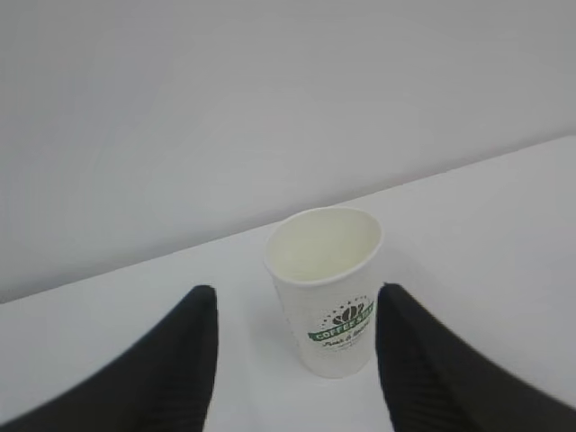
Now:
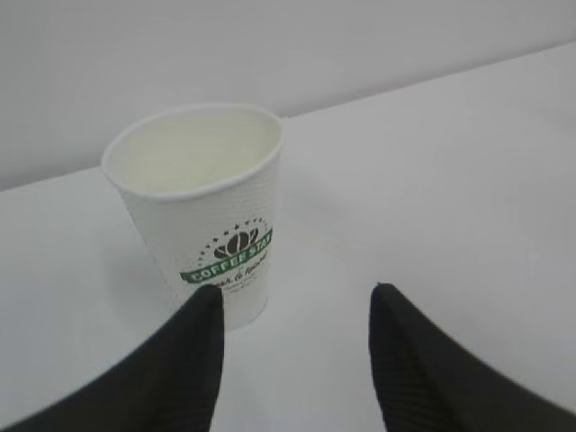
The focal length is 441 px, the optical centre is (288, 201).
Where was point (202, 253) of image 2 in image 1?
[325, 320]
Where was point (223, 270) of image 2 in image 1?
[338, 333]
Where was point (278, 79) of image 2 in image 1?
[374, 160]
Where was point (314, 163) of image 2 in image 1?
[406, 235]
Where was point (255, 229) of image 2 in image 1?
[361, 304]
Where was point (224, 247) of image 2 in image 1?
[340, 316]
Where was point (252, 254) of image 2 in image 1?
[359, 321]
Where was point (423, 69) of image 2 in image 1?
[510, 142]
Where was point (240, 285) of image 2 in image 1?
[349, 344]
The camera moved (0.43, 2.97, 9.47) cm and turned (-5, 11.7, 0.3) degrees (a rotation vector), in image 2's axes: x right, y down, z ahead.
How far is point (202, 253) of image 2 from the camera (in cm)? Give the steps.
Same point in image 1: (325, 320)
Lens distortion: small
Corrected for the turn = (325, 320) rotated by (5, -11.7, -0.3) degrees = (235, 280)
Parallax in x = 235 − 202 = 33 px
Pixels from centre = 235 − 288 = -53 px
Depth = (focal length × move right − pixels from centre × move ahead) ÷ parallax = (441 × 0.43 − (-53) × 9.47) ÷ 33 = (189.63 − (-501.91)) ÷ 33 = 691.54 ÷ 33 = 21.0 cm
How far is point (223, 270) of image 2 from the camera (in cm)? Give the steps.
Same point in image 1: (338, 333)
Lens distortion: small
Corrected for the turn = (338, 333) rotated by (5, -11.7, -0.3) degrees = (248, 292)
Parallax in x = 248 − 223 = 25 px
Pixels from centre = 248 − 288 = -40 px
Depth = (focal length × move right − pixels from centre × move ahead) ÷ parallax = (441 × 0.43 − (-40) × 9.47) ÷ 25 = (189.63 − (-378.8)) ÷ 25 = 568.43 ÷ 25 = 22.7 cm
